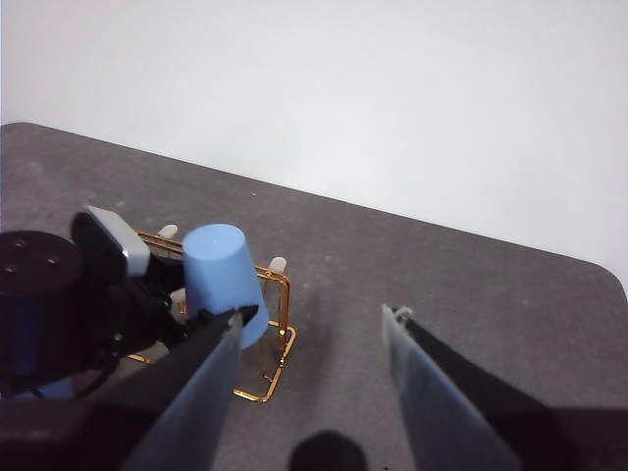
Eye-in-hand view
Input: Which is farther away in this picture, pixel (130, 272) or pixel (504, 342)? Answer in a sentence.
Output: Of pixel (130, 272) and pixel (504, 342), the more remote from the camera is pixel (504, 342).
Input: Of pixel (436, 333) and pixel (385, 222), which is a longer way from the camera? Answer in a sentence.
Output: When pixel (436, 333) and pixel (385, 222) are compared by camera distance, the farther is pixel (385, 222).
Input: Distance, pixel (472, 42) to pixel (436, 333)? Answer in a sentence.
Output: A string stretched from pixel (472, 42) to pixel (436, 333) would measure 46.0 centimeters.
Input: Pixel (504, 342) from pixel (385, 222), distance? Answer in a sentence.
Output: Going straight from pixel (504, 342) to pixel (385, 222) covers 32.6 centimeters.
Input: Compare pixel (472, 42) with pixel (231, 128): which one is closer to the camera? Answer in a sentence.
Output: When pixel (472, 42) and pixel (231, 128) are compared by distance to the camera, the closer is pixel (472, 42).
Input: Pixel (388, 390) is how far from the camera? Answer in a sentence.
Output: From where the picture was taken, pixel (388, 390) is about 60.9 centimeters away.
